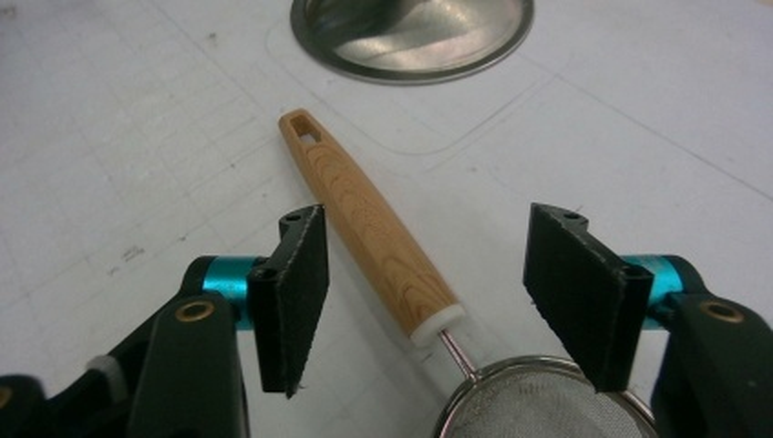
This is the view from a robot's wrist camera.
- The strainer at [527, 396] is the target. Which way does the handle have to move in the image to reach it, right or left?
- right
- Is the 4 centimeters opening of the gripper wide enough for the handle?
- yes
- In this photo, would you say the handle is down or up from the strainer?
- up
